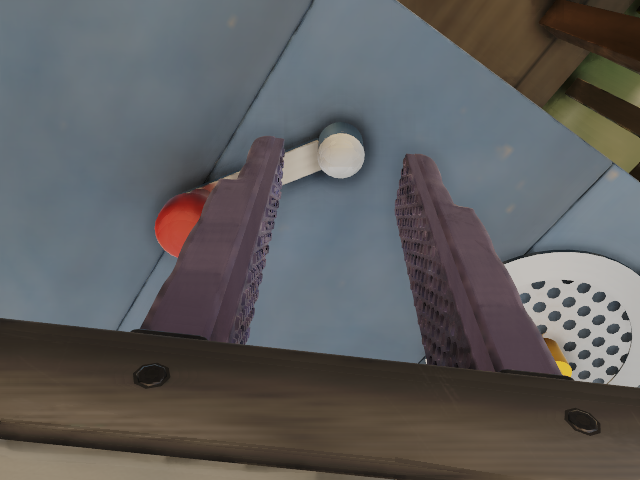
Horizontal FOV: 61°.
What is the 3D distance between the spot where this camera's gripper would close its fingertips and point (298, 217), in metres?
0.06

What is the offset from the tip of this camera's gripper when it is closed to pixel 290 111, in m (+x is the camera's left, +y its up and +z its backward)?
(0.021, 0.031, -0.030)

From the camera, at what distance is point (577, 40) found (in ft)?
2.72

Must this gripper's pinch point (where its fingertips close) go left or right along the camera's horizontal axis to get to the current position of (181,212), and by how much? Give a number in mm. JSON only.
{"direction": "left", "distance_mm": 64}

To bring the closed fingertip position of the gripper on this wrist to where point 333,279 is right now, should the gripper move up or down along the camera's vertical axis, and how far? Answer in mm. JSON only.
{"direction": "down", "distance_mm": 45}

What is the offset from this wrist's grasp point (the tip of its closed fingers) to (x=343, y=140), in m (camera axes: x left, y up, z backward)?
(-0.002, 0.016, -0.017)

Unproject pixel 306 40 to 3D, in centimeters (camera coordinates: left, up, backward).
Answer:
(0.6, 8.2, -22.2)

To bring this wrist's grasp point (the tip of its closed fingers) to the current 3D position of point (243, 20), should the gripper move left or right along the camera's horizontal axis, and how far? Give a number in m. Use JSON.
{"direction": "left", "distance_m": 0.039}

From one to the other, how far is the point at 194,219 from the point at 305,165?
0.06 m

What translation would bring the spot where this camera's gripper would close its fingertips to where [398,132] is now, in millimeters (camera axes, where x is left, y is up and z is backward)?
(-27, 23, -33)

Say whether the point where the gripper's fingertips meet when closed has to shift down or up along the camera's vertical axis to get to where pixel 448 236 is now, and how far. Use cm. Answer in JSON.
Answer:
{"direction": "down", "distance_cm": 2.4}

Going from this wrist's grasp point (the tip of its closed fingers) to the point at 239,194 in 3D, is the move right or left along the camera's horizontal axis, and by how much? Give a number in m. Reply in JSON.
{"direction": "left", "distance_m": 0.030}

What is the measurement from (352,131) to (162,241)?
0.302ft

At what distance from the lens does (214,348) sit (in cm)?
7.8

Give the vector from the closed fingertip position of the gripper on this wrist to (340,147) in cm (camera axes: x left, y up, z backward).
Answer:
(0.0, 1.4, -1.8)

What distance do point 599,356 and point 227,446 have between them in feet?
0.94

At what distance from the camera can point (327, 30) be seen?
220 millimetres

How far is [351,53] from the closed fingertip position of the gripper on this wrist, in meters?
0.06

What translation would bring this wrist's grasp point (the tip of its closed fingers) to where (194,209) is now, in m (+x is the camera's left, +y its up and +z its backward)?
(0.059, -0.012, -0.014)

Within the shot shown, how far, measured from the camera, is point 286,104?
0.770 ft
